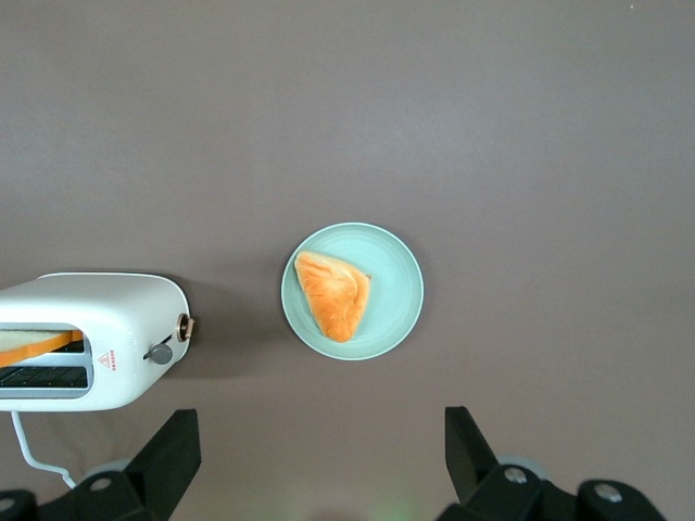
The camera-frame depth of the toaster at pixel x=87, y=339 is 458 mm.
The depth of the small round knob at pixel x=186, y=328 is 579 mm.
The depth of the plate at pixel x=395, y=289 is 608 mm.
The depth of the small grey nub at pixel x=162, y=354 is 479 mm.
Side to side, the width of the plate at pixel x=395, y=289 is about 203 mm.
